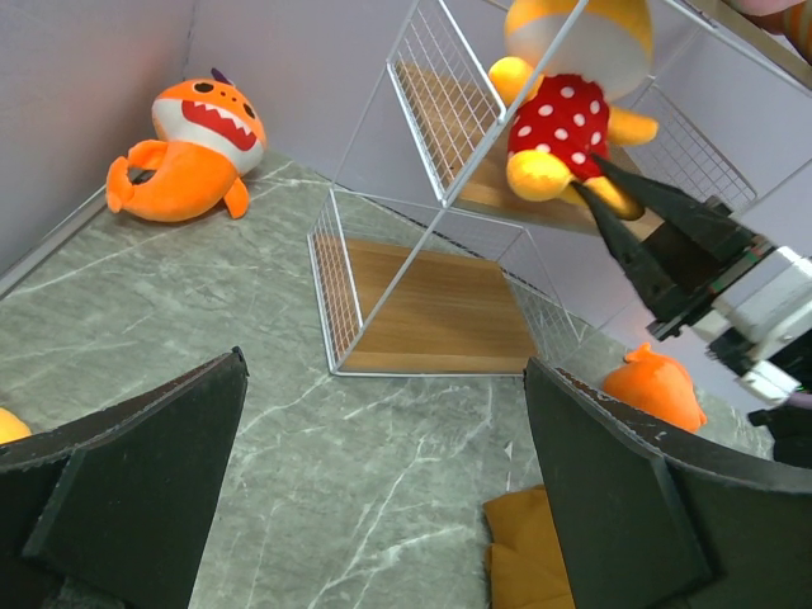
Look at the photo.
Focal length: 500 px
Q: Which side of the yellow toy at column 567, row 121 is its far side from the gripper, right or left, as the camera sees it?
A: right
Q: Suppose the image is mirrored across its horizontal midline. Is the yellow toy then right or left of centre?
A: right
